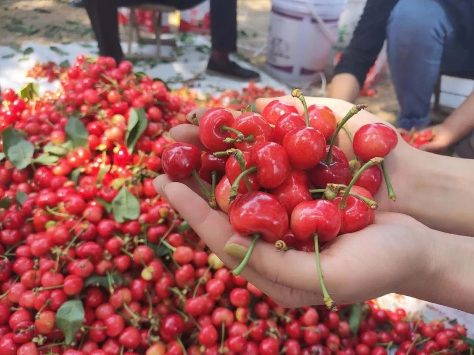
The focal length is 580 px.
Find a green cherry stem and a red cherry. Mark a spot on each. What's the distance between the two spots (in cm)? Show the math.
Green cherry stem: pixel (320, 274), depth ≈ 24.2 cm
Red cherry: pixel (259, 216), depth ≈ 25.3 cm
Difference across the image ≈ 3.4 cm
Depth difference = 25.3 - 24.2 = 1.1 cm
Total distance = √(difference across the image² + depth difference²) = √(3.4² + 1.1²) = 3.6 cm
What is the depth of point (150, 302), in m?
0.349
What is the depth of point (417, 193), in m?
0.361
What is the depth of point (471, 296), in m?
0.293
